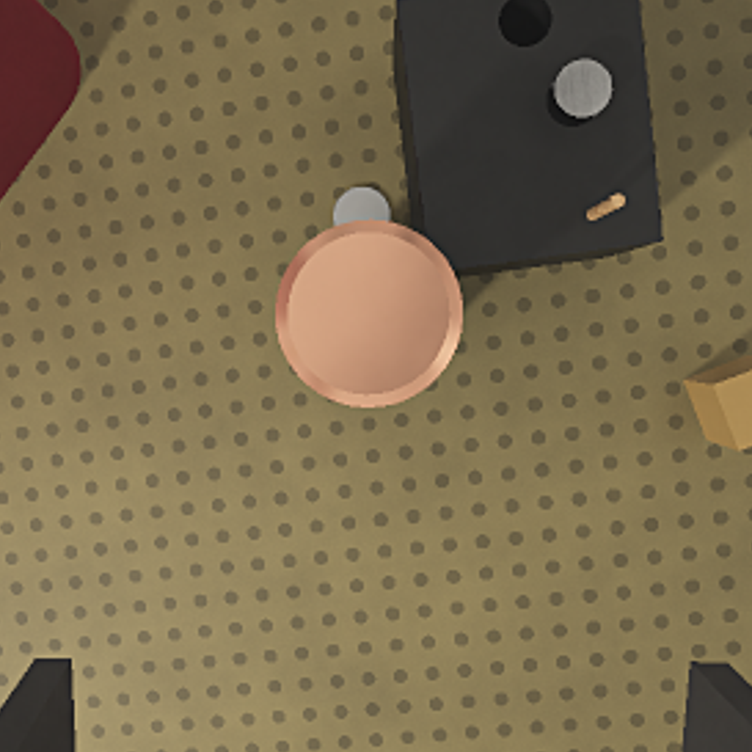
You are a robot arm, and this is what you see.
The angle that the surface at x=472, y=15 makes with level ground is 0°.
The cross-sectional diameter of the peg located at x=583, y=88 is 2 centimeters.
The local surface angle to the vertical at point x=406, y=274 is 90°.
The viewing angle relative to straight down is 4°.
